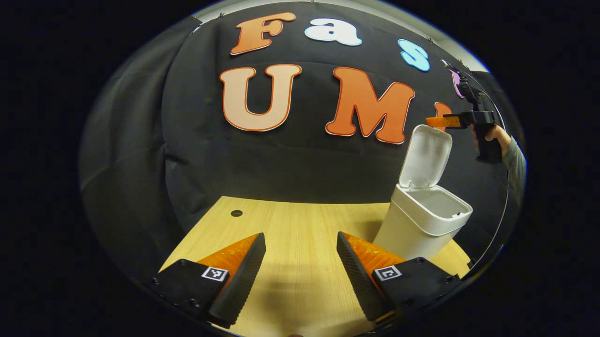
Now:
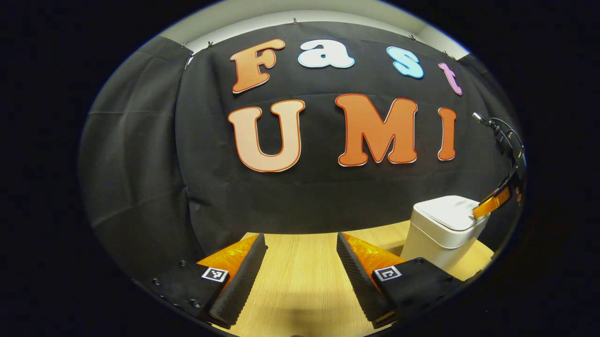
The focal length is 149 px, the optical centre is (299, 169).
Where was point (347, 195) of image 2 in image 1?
[328, 165]
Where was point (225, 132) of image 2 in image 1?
[214, 90]
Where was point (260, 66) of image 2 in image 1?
[265, 33]
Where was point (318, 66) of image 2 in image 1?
[324, 40]
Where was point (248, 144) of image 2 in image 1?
[235, 102]
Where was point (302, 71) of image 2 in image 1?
[306, 42]
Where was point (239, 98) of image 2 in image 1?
[235, 59]
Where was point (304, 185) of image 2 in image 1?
[287, 149]
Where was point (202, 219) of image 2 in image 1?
[178, 180]
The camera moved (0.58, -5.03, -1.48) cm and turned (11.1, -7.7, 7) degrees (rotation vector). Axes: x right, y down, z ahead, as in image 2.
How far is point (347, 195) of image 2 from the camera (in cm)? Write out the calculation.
Match in image 1: (328, 165)
Lens distortion: small
Corrected for the turn = (328, 165) rotated by (-11.1, 7.7, -7) degrees = (351, 189)
Disparity in y = 189 - 195 = -6 px, too small to triangulate
Estimated depth ~ 63.3 cm
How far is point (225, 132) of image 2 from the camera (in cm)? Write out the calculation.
Match in image 1: (214, 90)
Lens distortion: too large to triangulate
Estimated depth ~ 60.9 cm
